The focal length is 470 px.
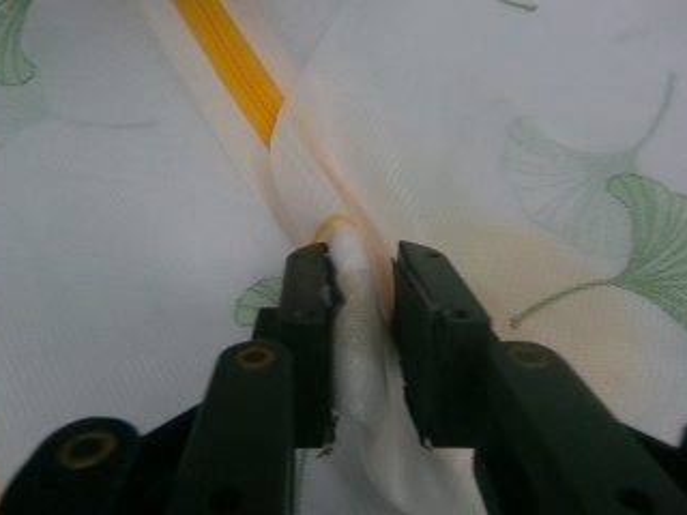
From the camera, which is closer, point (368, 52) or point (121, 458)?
point (121, 458)

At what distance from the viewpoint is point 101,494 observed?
48 mm

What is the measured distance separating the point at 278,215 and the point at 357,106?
3.9 cm

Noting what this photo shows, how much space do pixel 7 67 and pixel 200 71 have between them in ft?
0.175

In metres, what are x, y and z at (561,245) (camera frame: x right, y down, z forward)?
(0.055, -0.003, 0.121)

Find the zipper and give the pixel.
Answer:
(237, 74)

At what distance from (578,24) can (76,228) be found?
156 mm

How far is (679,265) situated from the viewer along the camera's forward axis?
121mm

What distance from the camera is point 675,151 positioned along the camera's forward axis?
0.132 meters

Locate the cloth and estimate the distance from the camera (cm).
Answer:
[357, 355], 8.6 cm

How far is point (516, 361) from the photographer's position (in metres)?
0.067

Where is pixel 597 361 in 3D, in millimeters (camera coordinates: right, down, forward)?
(60, 24, 112)

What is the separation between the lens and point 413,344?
83 millimetres

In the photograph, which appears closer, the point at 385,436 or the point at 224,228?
the point at 385,436

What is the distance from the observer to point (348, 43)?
0.137 metres

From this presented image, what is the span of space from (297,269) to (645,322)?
87 millimetres

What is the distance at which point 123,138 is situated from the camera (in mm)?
121

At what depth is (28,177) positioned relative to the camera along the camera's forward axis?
116 millimetres

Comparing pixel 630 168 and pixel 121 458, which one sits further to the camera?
pixel 630 168
